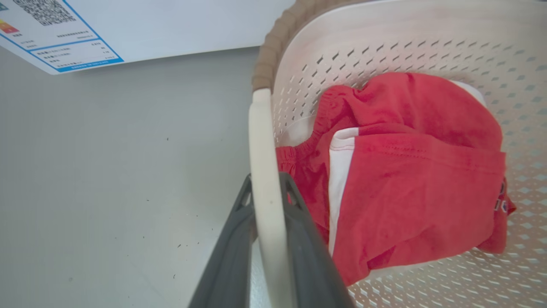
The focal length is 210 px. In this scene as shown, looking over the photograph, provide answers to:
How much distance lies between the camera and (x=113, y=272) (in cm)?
20.8

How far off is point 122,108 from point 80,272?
0.593ft

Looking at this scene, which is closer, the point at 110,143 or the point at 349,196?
the point at 349,196

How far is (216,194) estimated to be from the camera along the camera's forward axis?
0.713 ft

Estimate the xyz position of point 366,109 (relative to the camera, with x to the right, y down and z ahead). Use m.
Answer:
(0.076, -0.030, 0.167)

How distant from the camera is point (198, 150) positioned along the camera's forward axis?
0.745 ft

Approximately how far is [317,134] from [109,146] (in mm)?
227

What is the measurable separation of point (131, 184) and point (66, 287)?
128 millimetres

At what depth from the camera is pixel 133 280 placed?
0.675 ft

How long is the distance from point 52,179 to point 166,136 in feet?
0.46

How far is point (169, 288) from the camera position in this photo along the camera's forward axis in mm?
204

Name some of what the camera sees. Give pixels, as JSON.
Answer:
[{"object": "label", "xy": [64, 42]}]

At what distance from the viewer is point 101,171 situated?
0.747ft

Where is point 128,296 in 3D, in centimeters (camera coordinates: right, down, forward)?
(-14.4, 15.0, 20.2)

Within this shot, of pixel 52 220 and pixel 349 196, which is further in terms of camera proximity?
pixel 52 220

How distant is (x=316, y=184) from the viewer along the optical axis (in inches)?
6.91

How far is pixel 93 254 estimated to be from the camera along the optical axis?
0.701 feet
